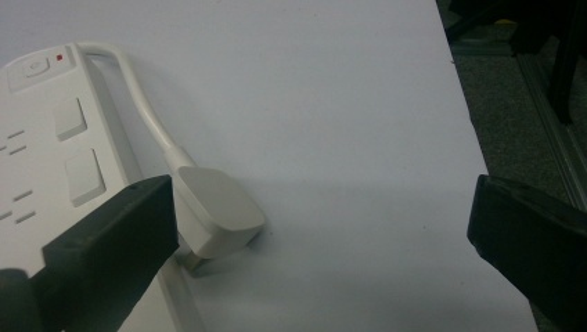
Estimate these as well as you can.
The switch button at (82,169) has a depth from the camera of fourteen centimetres.
